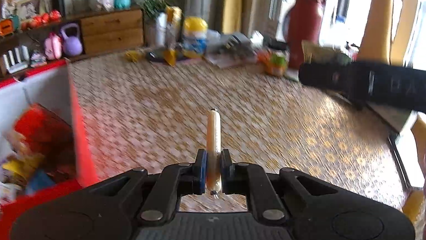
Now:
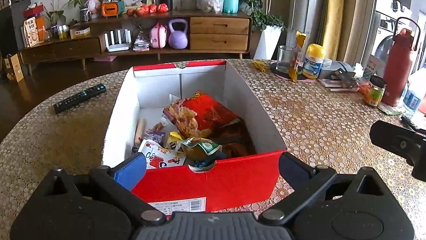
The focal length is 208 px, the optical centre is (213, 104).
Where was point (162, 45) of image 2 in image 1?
[57, 55]
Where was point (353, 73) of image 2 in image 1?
[249, 42]
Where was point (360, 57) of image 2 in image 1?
[265, 29]
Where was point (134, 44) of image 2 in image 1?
[32, 60]
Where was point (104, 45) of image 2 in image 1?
[4, 67]
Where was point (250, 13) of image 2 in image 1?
[143, 3]
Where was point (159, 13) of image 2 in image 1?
[51, 21]
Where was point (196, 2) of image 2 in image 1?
[87, 2]
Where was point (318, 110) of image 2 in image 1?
[198, 94]
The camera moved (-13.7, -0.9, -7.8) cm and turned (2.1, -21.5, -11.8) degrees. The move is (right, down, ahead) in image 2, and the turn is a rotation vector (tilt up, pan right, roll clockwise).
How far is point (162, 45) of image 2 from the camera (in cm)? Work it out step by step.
Same point in image 1: (57, 55)
Lens distortion: too large to triangulate
Depth ≈ 169.8 cm
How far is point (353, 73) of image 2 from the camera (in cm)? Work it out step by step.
Same point in image 1: (249, 42)
Lens distortion: too large to triangulate
Depth ≈ 61.8 cm
